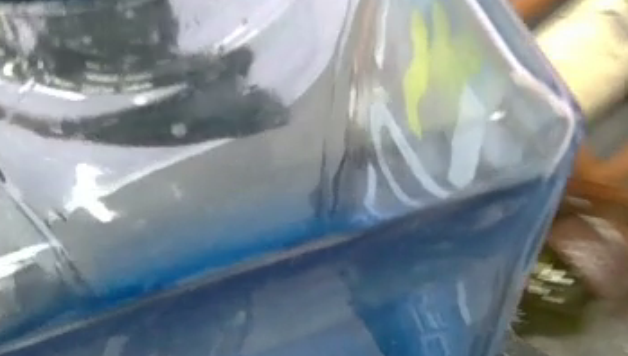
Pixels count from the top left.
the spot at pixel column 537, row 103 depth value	0.07 m
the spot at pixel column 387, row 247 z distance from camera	0.07 m
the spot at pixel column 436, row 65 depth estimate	0.07 m
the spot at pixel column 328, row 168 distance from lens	0.07 m
